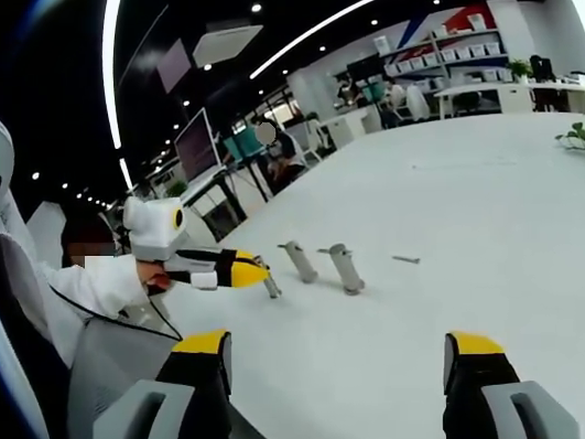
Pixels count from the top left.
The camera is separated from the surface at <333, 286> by 29.5 centimetres.
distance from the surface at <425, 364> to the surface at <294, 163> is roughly 257.9 centimetres
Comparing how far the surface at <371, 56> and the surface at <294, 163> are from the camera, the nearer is the surface at <294, 163>.
